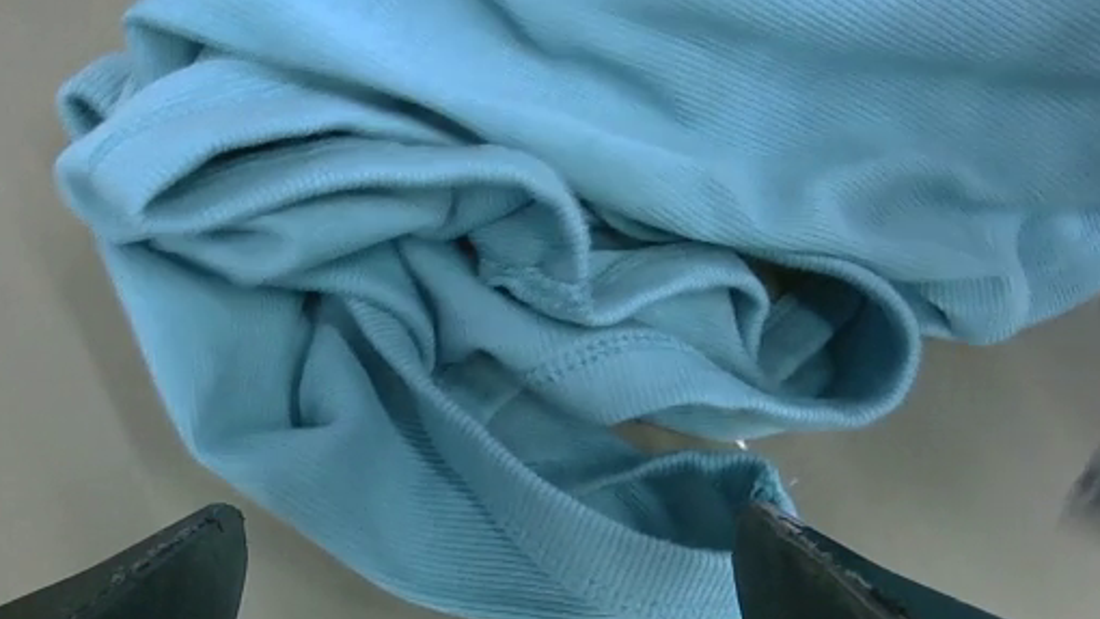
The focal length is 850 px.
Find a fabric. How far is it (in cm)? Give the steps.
Location: (441, 186)
Opposite edges: (121, 300), (1081, 300)
Span in pixels = 1081 - 121 = 960 px
Actual span ≈ 21.4 cm
Distance = focal length × actual span / span in pixels = 850 × 21.4 / 960 = 18.9 cm
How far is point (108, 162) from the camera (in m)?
0.16
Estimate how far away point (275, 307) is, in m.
0.18
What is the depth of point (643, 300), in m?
0.18
